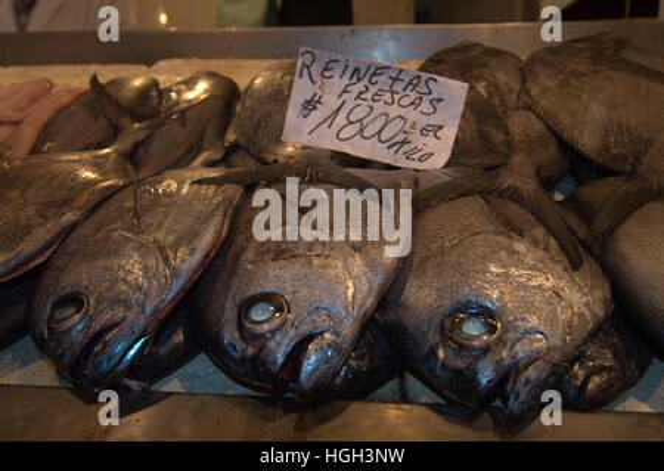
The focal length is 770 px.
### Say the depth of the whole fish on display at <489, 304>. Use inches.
approximately 26.0 inches

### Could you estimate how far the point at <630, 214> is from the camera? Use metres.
approximately 0.749 metres

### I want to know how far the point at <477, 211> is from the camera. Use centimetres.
approximately 74.4 centimetres

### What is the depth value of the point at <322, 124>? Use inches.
approximately 32.7 inches

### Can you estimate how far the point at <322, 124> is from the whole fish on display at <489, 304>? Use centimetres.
approximately 28.6 centimetres

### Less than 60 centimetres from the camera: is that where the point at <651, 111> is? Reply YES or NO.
NO

